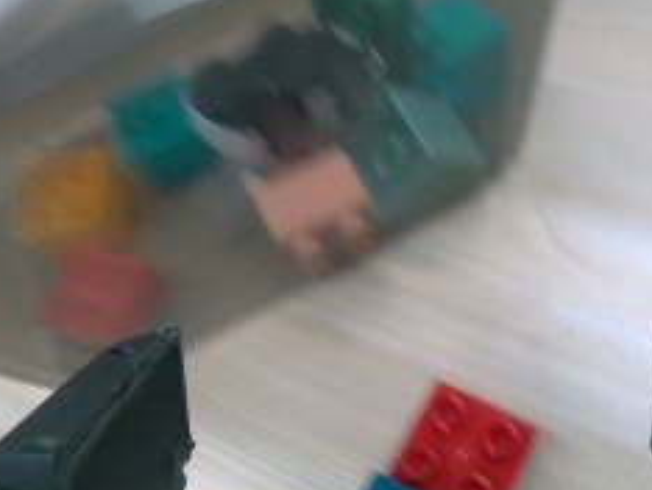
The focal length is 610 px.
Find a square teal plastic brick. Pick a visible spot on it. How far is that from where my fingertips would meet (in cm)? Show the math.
Where the fingertips would meet: pixel (414, 366), depth ≈ 11.2 cm
Square teal plastic brick: pixel (165, 151), depth ≈ 12.9 cm
Forward = object depth - fingertip depth = 12.9 - 11.2 = 1.7 cm
Right of the fingertips ≈ -5.2 cm
Down from the fingertips ≈ -4.5 cm
Total distance = √(forward² + right² + down²) = √(1.7² + (-5.2)² + (-4.5)²) = 7.1 cm
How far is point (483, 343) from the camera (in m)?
0.197
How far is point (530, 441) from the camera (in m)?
0.164
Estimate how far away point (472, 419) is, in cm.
16.8
